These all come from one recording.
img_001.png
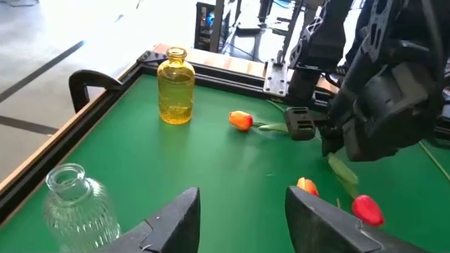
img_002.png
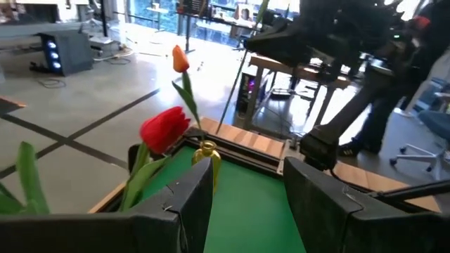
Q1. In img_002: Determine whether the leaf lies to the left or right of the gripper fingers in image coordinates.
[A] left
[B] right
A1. [A] left

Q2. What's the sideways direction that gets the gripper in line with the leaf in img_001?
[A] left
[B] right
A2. [B] right

